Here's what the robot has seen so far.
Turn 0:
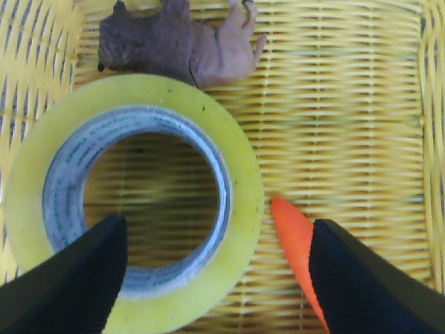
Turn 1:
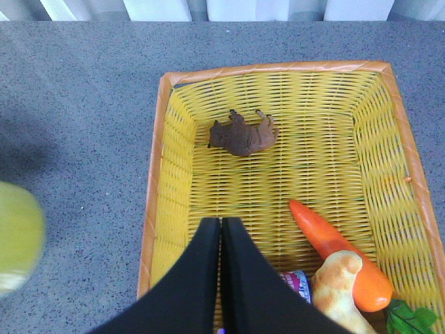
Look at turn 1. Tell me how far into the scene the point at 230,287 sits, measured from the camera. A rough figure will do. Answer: 77 mm
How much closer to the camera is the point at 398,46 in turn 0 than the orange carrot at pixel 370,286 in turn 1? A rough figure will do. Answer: 130 mm
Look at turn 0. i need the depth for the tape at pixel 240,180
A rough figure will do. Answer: 157 mm
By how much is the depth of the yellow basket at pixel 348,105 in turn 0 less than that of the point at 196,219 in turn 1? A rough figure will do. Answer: 209 mm
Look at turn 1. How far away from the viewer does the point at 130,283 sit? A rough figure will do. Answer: 405 mm
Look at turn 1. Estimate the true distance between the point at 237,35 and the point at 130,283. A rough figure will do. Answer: 388 mm
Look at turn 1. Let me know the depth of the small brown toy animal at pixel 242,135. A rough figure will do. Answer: 434 mm
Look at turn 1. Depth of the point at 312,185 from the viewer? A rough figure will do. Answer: 429 mm
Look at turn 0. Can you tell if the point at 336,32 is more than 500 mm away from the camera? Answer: no
